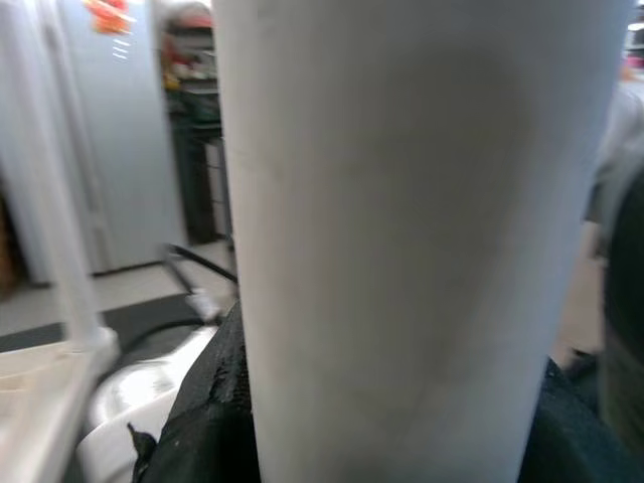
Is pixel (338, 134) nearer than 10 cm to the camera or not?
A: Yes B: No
A: Yes
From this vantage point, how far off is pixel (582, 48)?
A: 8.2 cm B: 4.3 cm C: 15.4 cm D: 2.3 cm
B: 4.3 cm
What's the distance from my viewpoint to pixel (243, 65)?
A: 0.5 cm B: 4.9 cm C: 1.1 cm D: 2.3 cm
B: 4.9 cm
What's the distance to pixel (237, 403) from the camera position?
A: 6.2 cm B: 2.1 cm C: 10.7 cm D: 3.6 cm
A: 6.2 cm
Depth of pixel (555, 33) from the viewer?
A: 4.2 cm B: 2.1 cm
A: 4.2 cm
